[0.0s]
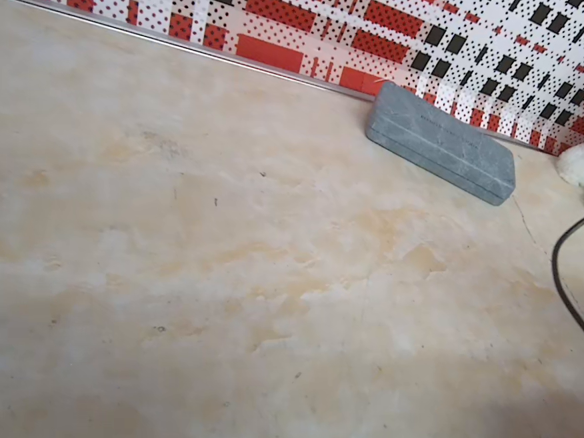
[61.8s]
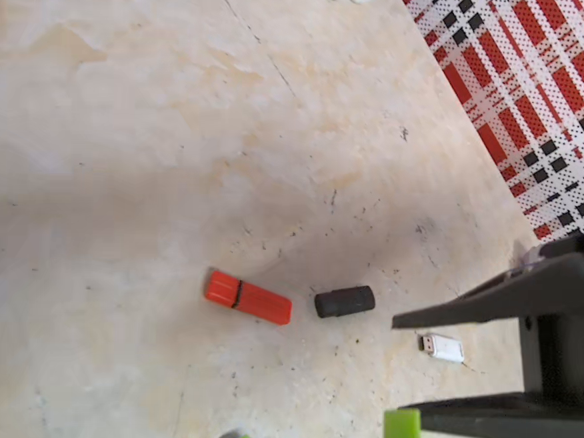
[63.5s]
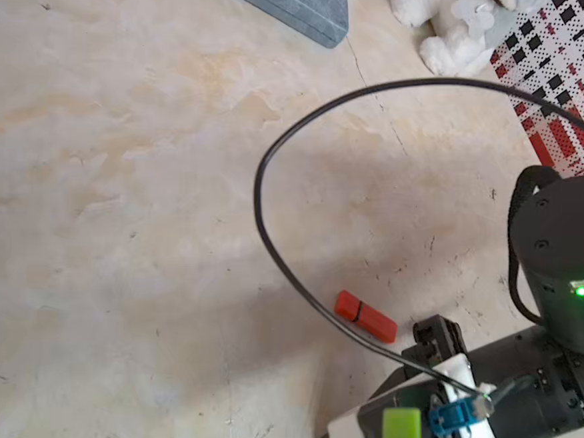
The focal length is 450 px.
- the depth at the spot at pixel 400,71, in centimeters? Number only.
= 54.2
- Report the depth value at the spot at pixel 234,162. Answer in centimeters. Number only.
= 35.7
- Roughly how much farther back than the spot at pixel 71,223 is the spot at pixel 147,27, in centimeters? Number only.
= 8.6
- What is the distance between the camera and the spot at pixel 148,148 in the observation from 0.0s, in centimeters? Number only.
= 34.6
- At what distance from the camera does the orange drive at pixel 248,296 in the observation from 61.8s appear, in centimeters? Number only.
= 30.1
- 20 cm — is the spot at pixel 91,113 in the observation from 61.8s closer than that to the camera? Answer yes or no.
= No.
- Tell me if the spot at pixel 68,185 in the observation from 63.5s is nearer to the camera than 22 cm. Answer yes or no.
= No.
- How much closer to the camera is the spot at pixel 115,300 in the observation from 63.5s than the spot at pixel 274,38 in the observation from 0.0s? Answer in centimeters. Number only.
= 21.6
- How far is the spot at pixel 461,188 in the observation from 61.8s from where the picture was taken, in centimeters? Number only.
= 54.5
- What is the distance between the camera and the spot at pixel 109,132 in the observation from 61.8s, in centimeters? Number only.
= 31.0
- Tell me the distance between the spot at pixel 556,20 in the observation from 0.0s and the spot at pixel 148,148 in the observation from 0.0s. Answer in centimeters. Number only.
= 47.1
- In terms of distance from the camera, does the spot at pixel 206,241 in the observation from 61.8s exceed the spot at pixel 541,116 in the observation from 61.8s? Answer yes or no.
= No.
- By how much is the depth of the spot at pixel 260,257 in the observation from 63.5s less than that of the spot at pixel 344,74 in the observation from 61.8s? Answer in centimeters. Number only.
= 16.0
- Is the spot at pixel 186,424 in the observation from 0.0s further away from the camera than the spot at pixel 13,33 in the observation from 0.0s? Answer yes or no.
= No.
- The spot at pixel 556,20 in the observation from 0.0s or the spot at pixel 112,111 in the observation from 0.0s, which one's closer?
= spot at pixel 112,111 in the observation from 0.0s
